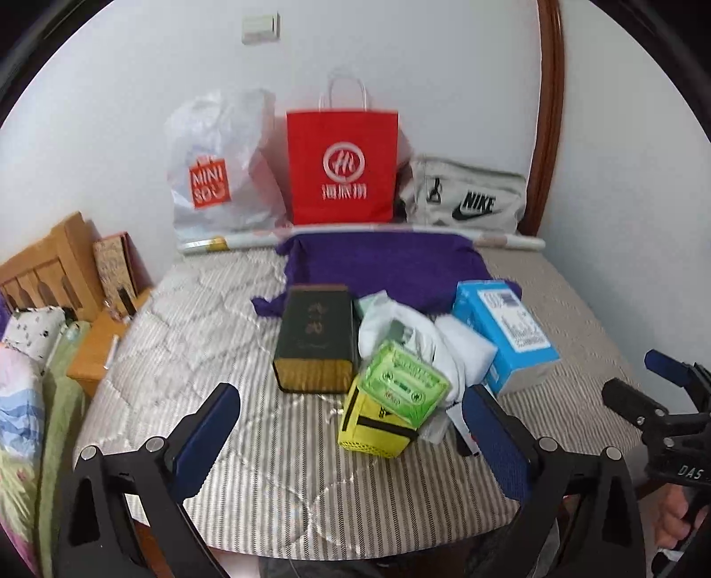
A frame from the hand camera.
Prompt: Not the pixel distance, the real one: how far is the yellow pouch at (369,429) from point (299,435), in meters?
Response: Roughly 0.073 m in a straight line.

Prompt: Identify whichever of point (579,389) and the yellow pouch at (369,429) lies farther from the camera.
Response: Point (579,389) is farther.

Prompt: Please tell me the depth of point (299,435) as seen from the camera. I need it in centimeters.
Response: Around 25.2 cm.

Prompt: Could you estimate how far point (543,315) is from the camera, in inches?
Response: Roughly 15.9 in.

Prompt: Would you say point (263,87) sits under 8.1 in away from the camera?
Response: No.

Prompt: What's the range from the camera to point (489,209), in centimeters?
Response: The camera is 55.4 cm from point (489,209).

